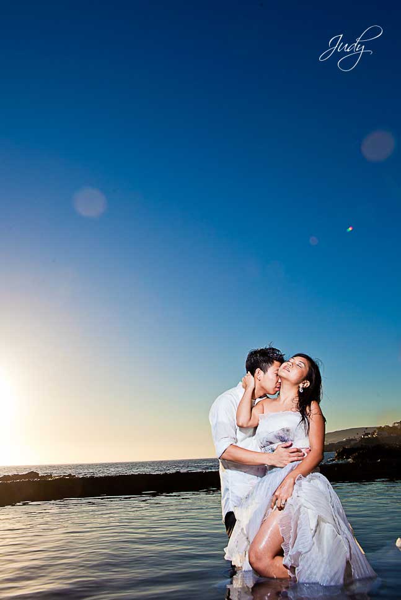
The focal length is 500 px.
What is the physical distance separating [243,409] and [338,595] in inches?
80.8

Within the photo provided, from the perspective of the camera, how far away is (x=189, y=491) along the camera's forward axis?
2362 cm

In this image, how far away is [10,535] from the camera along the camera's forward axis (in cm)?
1148

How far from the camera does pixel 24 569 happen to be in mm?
7324

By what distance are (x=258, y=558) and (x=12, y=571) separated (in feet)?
13.1

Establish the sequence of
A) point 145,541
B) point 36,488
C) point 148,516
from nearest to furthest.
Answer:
point 145,541 < point 148,516 < point 36,488

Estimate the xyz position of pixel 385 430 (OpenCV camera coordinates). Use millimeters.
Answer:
(24618, 17389, 66312)

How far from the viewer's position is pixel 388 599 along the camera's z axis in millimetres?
4871

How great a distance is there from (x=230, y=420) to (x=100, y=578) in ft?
9.33

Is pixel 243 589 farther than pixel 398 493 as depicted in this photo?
No

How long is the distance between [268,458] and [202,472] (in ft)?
101

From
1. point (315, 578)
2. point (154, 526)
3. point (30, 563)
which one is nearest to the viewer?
point (315, 578)

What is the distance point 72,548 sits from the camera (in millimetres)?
9188

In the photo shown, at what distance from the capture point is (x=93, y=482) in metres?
29.8

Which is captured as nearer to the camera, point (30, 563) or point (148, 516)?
point (30, 563)

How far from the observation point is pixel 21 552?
29.5 feet

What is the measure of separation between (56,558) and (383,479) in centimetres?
1945

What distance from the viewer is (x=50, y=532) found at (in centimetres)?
1174

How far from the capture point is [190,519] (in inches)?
506

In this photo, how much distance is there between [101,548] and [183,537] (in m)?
1.74

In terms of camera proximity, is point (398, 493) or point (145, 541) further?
point (398, 493)

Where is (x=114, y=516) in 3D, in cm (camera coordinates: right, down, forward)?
(-250, 636, 1455)

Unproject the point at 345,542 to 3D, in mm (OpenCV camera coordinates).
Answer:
(1473, 2472, 5055)
